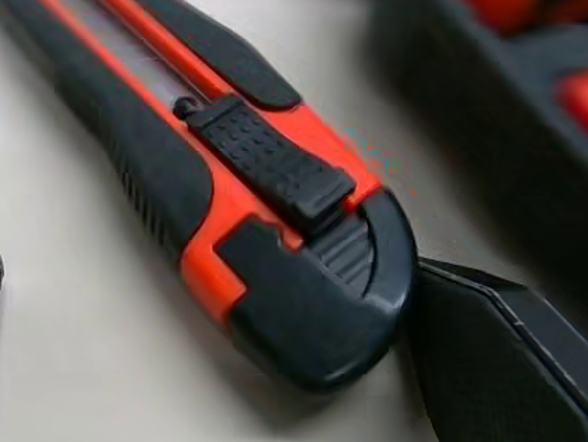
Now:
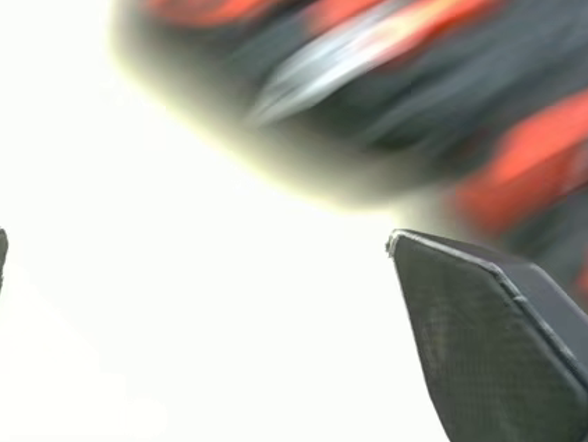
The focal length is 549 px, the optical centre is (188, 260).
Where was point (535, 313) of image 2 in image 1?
on the gripper
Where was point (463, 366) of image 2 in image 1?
on the gripper
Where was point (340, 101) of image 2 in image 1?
out of view
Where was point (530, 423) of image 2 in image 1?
on the gripper
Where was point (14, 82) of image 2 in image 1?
out of view
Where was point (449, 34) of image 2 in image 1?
out of view
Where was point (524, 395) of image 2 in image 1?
on the gripper
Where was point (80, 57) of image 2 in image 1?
out of view
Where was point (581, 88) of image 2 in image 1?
out of view
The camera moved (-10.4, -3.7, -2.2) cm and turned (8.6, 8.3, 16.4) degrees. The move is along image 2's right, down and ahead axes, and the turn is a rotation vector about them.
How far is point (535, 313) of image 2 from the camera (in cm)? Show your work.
Same point in image 1: it moves with the camera, so can't triangulate
Estimated depth ≈ 6.5 cm
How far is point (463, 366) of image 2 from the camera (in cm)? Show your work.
Same point in image 1: it moves with the camera, so can't triangulate
Estimated depth ≈ 7.8 cm
